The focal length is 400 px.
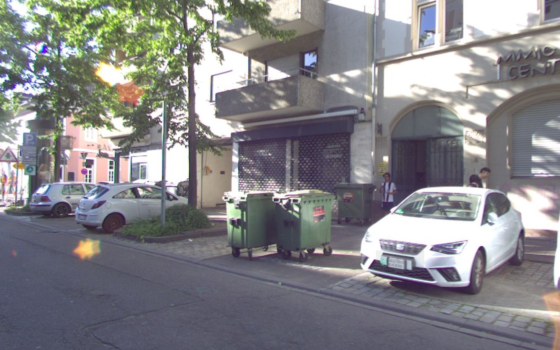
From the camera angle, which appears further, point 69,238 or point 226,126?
point 226,126

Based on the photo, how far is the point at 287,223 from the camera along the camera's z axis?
7.61m

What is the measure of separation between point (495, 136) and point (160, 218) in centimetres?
947

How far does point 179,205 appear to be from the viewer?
1362cm

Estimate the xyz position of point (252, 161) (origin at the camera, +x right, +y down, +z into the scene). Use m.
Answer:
(-1.19, -0.58, 17.15)

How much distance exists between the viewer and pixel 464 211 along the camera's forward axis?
24.5 ft

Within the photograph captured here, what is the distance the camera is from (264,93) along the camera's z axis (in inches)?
584

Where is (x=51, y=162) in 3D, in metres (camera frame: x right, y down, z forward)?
(-11.70, -0.61, 20.75)

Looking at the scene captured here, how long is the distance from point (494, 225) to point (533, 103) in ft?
20.3

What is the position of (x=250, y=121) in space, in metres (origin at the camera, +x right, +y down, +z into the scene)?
(-1.27, -2.22, 17.12)

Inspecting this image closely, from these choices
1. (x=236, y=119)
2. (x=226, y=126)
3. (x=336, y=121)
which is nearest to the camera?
(x=336, y=121)

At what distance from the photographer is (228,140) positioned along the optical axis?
18.4 meters

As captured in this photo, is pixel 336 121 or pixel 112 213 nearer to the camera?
pixel 112 213

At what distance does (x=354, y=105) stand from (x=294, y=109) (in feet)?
6.99

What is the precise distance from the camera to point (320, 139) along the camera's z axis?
1460cm

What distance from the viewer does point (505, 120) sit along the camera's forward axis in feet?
35.4

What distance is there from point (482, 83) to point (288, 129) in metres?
6.91

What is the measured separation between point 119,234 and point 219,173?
35.3 ft

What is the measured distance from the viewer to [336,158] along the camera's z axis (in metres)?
14.3

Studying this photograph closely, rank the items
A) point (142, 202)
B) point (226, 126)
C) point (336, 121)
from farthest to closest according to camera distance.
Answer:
point (226, 126), point (336, 121), point (142, 202)

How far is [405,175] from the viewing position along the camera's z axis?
1342cm

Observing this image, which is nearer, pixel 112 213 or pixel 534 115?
pixel 534 115

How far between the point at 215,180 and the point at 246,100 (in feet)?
23.1
